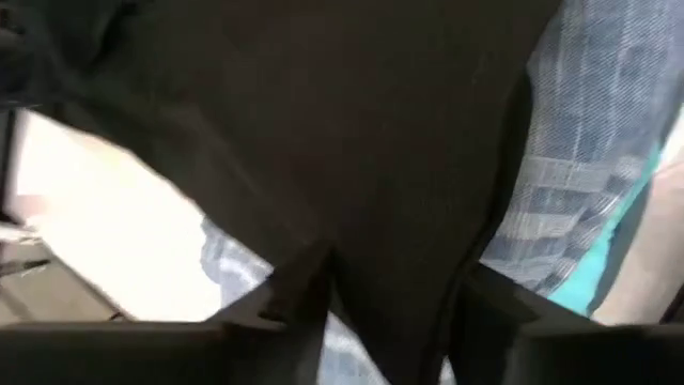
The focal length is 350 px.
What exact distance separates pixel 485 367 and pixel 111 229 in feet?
1.83

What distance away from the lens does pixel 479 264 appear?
8.4 cm

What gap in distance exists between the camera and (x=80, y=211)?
1.721ft

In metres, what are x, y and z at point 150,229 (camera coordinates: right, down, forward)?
(-0.256, 0.047, 0.455)

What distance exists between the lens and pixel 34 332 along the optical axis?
0.113 ft

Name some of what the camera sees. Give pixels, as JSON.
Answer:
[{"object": "cloth", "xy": [386, 266]}]

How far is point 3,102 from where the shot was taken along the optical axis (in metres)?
0.34

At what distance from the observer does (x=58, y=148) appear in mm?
542

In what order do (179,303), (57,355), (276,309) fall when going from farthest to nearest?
1. (179,303)
2. (276,309)
3. (57,355)

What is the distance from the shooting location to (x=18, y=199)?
600 millimetres

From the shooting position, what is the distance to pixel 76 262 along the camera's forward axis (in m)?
0.54

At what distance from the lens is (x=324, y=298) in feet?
0.29

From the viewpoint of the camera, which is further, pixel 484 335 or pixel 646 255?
pixel 646 255

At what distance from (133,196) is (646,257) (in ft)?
1.80

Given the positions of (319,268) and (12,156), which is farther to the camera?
(12,156)

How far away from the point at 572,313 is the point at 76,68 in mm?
414

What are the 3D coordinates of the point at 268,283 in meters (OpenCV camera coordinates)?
(-0.015, 0.019, 0.072)

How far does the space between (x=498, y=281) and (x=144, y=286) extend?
1.666ft
